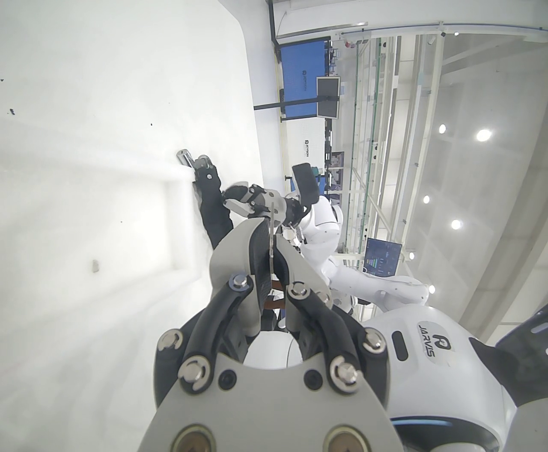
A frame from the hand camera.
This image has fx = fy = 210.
nearer the camera? the spot at (355, 52) or the spot at (187, 170)
[A] the spot at (187, 170) [B] the spot at (355, 52)
A
If I'm looking through this camera, how far away is the spot at (337, 67)?
[A] 7.1 m [B] 12.6 m [C] 4.0 m [D] 22.5 m
C
From the camera, how far is the spot at (200, 132)?
[A] 0.2 m [B] 0.4 m [C] 0.6 m [D] 1.0 m
B
I want to know how far the spot at (430, 86) is from the camera.
[A] 6.3 m [B] 2.2 m [C] 10.8 m [D] 3.7 m
D
Guess how far the spot at (400, 35) is from the lens.
[A] 1.8 m [B] 3.0 m [C] 4.9 m [D] 8.2 m
B
Tell me the distance between the camera and the spot at (107, 44).
[A] 0.1 m [B] 0.2 m
B
What is the distance between the spot at (355, 52) and the spot at (107, 44), measured point to point?
[A] 5.3 m [B] 3.3 m
A
